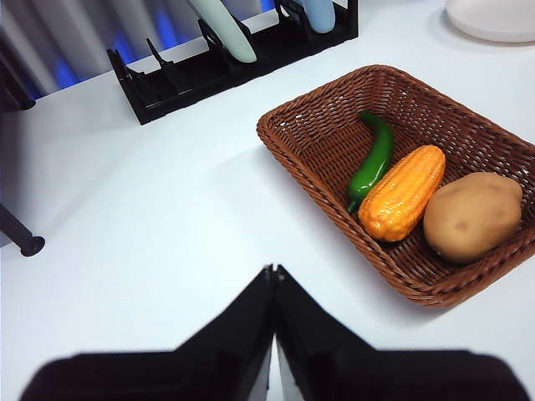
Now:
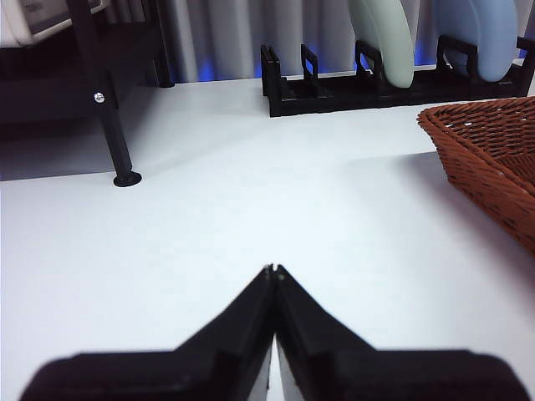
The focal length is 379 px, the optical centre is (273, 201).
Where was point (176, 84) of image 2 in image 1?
[37, 101]
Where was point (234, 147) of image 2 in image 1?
[117, 175]
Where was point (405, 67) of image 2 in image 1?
[244, 47]
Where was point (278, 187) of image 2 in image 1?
[165, 213]
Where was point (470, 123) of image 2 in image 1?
[300, 115]
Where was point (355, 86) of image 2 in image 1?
[211, 64]
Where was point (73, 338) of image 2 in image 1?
out of view
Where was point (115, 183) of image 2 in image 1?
[24, 254]
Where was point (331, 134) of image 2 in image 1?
[199, 133]
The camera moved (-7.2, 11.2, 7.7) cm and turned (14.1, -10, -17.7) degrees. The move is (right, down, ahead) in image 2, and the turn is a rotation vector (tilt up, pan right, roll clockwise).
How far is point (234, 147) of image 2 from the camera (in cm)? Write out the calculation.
In image 1: (117, 175)
Lens distortion: small
Without the rotation = (117, 175) rotated by (-14.1, 10, 17.7) degrees = (190, 232)
Parallax in y = 232 - 147 = 85 px
Pixels from centre = 232 - 201 = 31 px
Depth = (focal length × move down - pixels from centre × move ahead) / parallax = (379 × 11.2 - 31 × 7.7) / 85 = (4244.8 - 238.7) / 85 = 4006.1 / 85 = 47.1 cm
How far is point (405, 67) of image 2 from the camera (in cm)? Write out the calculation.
In image 1: (244, 47)
Lens distortion: small
Without the rotation = (244, 47) rotated by (-14.1, 10, 17.7) degrees = (341, 154)
Parallax in y = 154 - 67 = 87 px
Pixels from centre = 154 - 201 = -47 px
Depth = (focal length × move down - pixels from centre × move ahead) / parallax = (379 × 11.2 - (-47) × 7.7) / 87 = (4244.8 - (-361.9)) / 87 = 4606.7 / 87 = 53.0 cm
